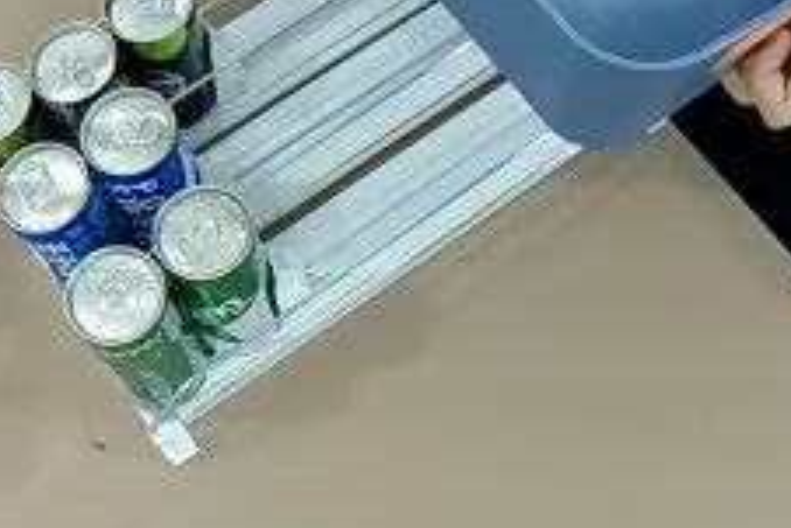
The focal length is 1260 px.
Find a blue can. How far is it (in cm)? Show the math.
Location: (134, 148)
Opposite edges: (98, 184), (179, 143)
Apparent size = sqrt((179 - 98)**2 + (184 - 143)**2) = 91 px
Real size ~ 4.7 cm
Depth = focal length * real size / apparent size = 1260 * 4.7 / 91 = 65.1 cm
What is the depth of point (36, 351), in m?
0.748
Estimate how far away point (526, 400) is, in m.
0.737
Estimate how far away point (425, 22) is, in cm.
82.8
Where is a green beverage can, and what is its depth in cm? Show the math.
Location: (211, 253)
Opposite edges: (174, 286), (260, 246)
Apparent size = sqrt((260 - 174)**2 + (286 - 246)**2) = 95 px
Real size ~ 4.8 cm
Depth = focal length * real size / apparent size = 1260 * 4.8 / 95 = 63.7 cm
